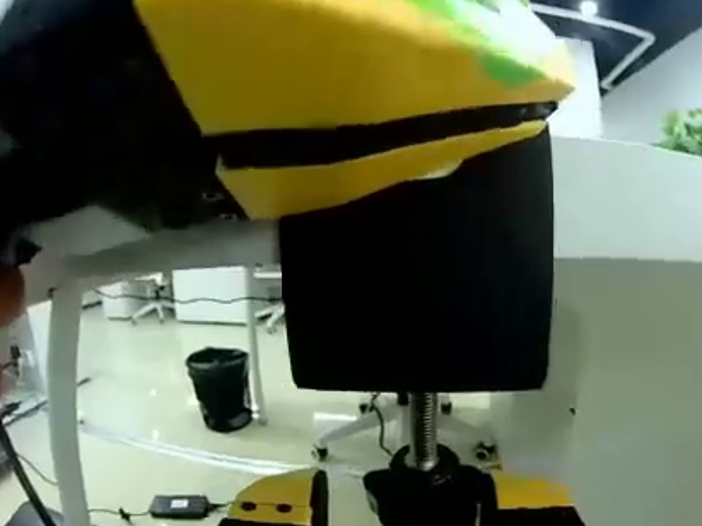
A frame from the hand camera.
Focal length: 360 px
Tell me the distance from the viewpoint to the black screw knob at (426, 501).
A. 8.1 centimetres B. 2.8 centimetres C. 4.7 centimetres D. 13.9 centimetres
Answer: A
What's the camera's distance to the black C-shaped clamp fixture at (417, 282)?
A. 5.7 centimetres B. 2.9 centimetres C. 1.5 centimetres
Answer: A
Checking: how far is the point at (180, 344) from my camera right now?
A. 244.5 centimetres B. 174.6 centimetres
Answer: A
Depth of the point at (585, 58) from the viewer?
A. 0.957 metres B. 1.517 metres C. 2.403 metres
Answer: C
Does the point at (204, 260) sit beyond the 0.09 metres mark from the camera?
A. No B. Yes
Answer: A
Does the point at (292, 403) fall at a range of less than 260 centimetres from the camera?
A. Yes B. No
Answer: A
